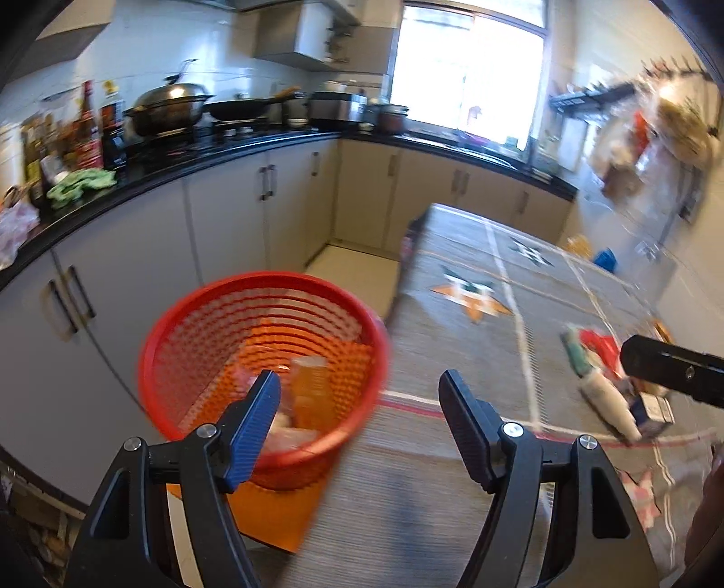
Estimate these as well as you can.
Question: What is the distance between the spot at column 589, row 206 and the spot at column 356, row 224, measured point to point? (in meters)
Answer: 1.418

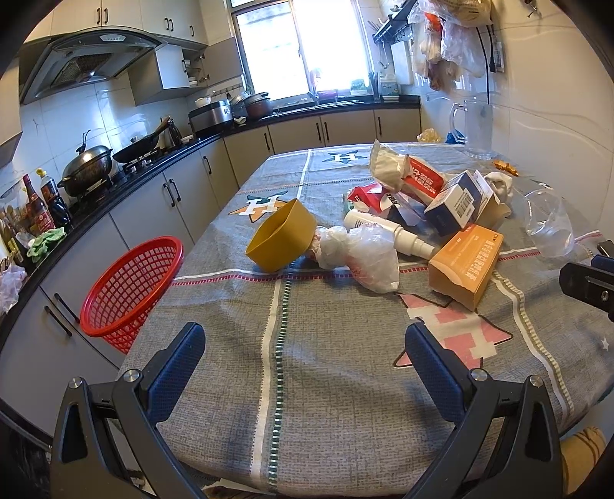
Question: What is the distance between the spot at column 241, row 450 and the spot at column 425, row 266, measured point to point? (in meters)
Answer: 0.212

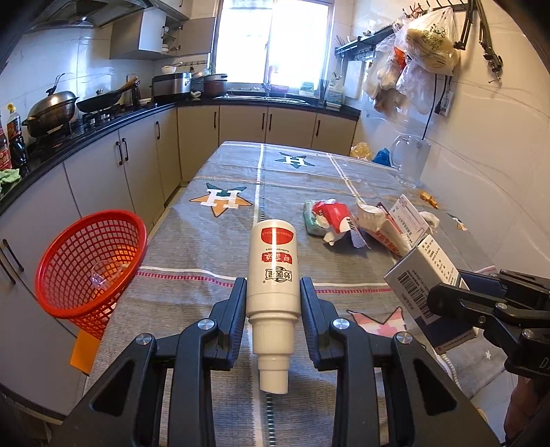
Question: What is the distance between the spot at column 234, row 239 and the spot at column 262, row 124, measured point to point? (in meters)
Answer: 1.440

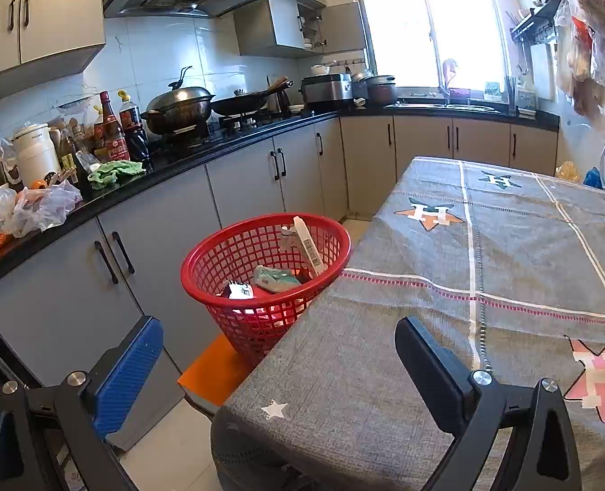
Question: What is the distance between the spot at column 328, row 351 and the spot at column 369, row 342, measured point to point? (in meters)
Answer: 0.032

